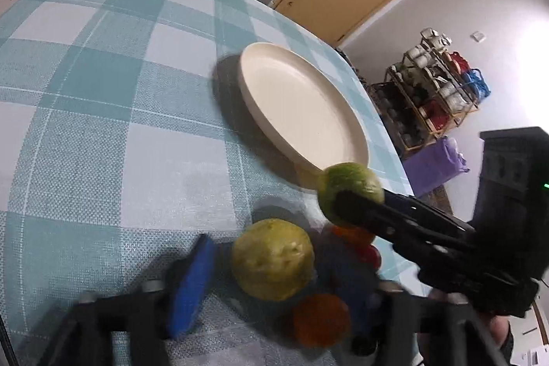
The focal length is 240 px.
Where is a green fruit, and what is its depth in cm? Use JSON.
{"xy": [274, 253], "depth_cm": 10.1}
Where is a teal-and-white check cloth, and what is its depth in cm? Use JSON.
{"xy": [115, 142], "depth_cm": 13.5}
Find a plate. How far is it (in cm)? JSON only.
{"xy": [300, 110], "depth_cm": 29.6}
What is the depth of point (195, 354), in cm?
10.7
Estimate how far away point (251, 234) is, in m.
0.110
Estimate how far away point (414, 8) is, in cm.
178.0
